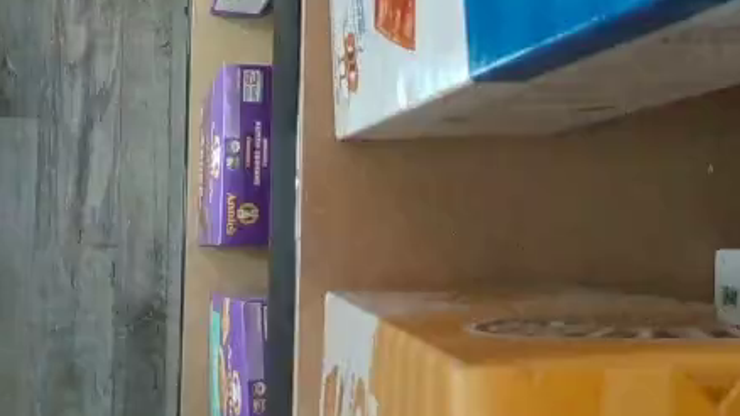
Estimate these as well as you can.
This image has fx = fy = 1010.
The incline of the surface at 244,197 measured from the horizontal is 1°.
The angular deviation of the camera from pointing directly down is 14°.
